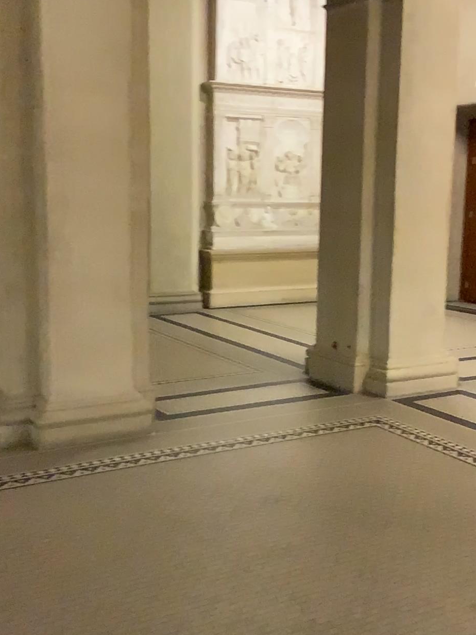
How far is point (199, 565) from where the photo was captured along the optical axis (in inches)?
134

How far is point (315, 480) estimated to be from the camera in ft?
14.4

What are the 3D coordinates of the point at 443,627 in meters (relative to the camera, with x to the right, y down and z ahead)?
(0.73, 1.10, 2.93)

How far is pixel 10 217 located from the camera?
4.95 metres

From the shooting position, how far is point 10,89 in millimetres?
4840

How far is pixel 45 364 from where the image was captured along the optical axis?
499 centimetres

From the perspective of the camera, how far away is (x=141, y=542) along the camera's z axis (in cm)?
362

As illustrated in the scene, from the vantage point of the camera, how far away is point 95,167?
16.0ft

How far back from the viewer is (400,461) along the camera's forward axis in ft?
15.5

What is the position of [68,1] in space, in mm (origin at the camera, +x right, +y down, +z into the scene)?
(-975, -1814, 4702)

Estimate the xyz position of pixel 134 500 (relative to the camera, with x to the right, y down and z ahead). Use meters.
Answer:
(-0.52, 0.90, 4.11)

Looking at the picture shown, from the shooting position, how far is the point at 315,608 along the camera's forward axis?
10.0 feet
